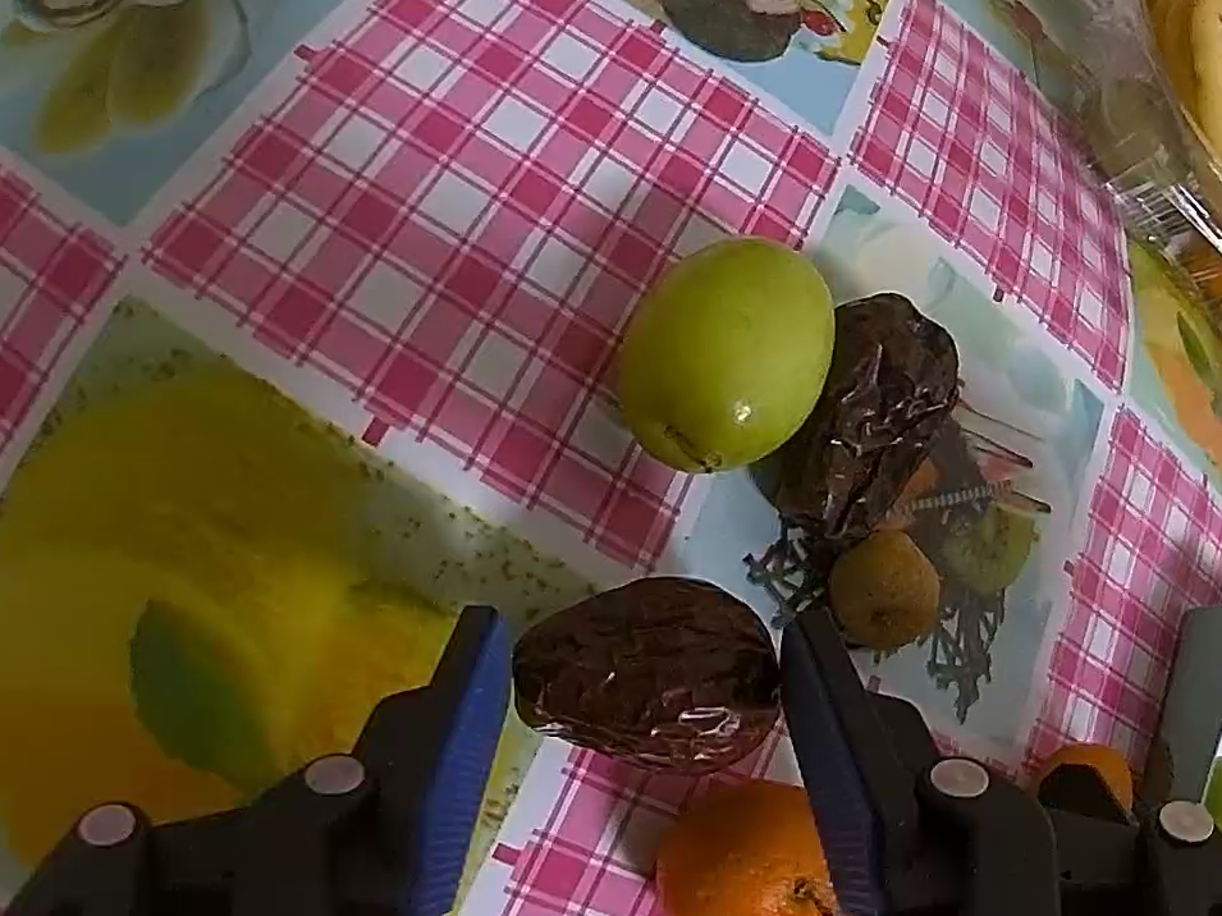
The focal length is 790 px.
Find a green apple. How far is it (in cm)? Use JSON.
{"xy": [726, 347], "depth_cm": 13.6}
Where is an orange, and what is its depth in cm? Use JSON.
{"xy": [747, 896], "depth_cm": 11.6}
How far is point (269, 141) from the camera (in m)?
0.145
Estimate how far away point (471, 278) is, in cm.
15.6
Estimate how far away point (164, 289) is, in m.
0.130
